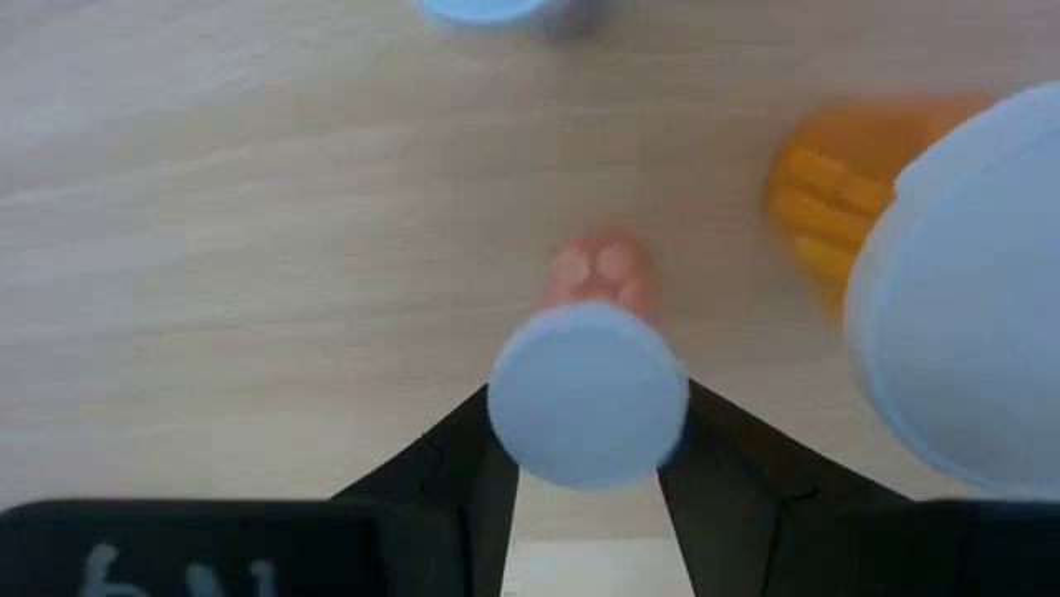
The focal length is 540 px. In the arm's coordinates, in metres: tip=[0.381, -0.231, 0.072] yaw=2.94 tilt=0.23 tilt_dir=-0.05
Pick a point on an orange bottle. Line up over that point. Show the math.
Orange bottle: at (845, 156)
Going straight down, the gripper lands at: (598, 312)
Gap right in the image ≈ 0.048 m
Gap up in the image ≈ 0.046 m
Image right, in the arm's axes = (cos(yaw), sin(yaw)) = (cos(2.94), sin(2.94)) = (-0.980, 0.200)
Image up, in the arm's axes = (-sin(yaw), cos(yaw)) = (-0.200, -0.980)
Move = gap right × image right + gap up × image up = 0.048 × (-0.980, 0.200) + 0.046 × (-0.200, -0.980) = (-0.056, -0.035) m
New position = tip + move = (0.381, -0.231) + (-0.056, -0.035) = (0.325, -0.266) m
Distance to move = √((-0.056)² + (-0.035)²) = 0.066 m
Lined up before moving (within 0.02 m)? 0.066 ≥ 0.02, so no
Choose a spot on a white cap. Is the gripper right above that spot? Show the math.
White cap: at (587, 380)
Going straight down, the gripper lands at: (598, 312)
Gap right in the image ≈ 0.006 m, ignoring height (the point only appears left of the landing spot because of the viewpoint)
Gap up in the image ≈ 0.023 m, ignoring height (the point only appears below the landing spot because of the viewpoint)
Image right, in the arm's axes = (cos(yaw), sin(yaw)) = (cos(2.94), sin(2.94)) = (-0.980, 0.200)
Image up, in the arm's axes = (-sin(yaw), cos(yaw)) = (-0.200, -0.980)
Move = gap right × image right + gap up × image up = 0.006 × (-0.980, 0.200) + 0.023 × (-0.200, -0.980) = (-0.010, -0.021) m
New position = tip + move = (0.381, -0.231) + (-0.010, -0.021) = (0.371, -0.252) m
Distance to move = √((-0.010)² + (-0.021)²) = 0.023 m
Lined up (within 0.02 m)? 0.023 ≥ 0.02, so no
